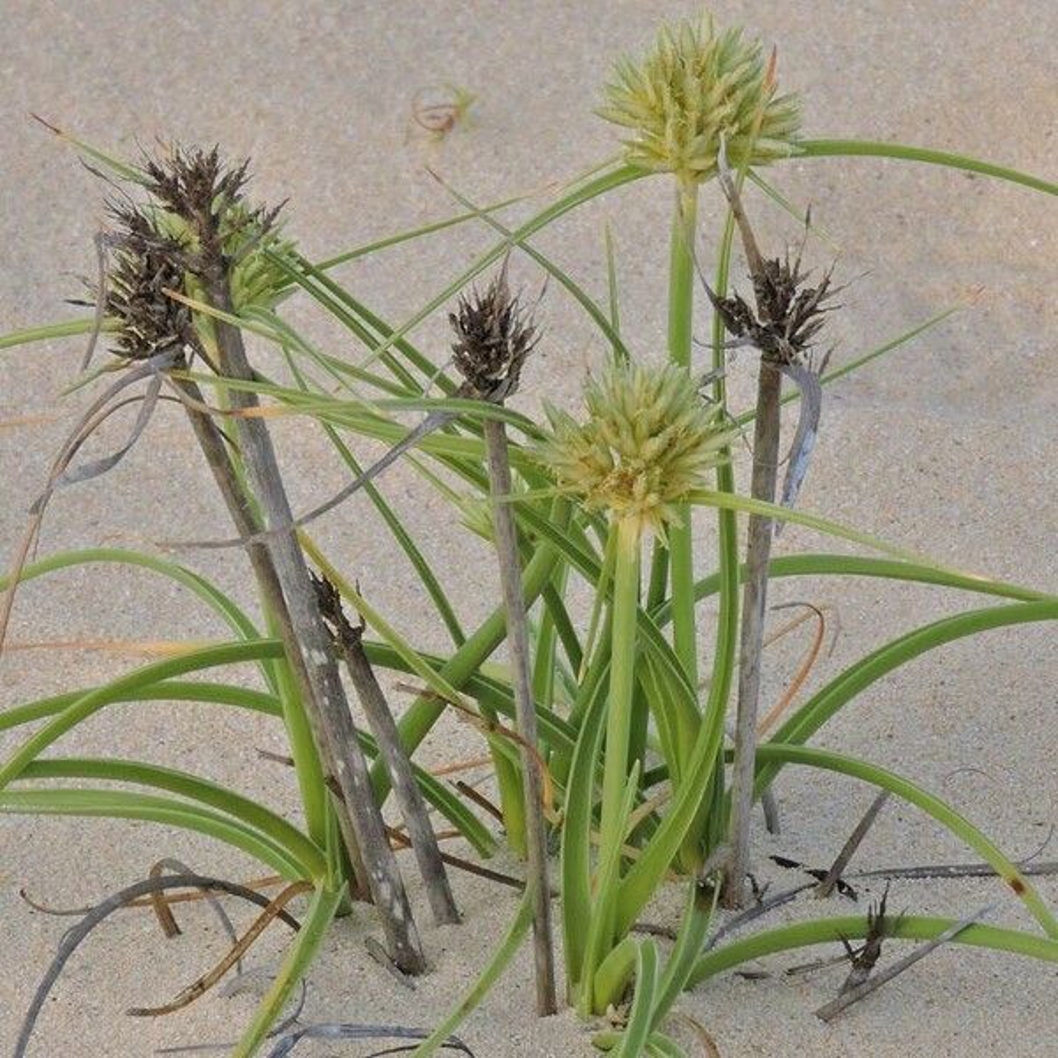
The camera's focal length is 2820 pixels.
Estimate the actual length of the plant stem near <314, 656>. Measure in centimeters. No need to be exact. roughly 15cm
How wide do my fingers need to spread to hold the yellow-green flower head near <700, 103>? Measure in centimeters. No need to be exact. roughly 4cm
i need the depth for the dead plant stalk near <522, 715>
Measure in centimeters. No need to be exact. roughly 55cm
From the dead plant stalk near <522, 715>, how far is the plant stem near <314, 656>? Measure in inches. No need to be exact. roughly 2in
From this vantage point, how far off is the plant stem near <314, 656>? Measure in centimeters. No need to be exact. roughly 57cm
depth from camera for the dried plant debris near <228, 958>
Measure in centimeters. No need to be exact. roughly 60cm
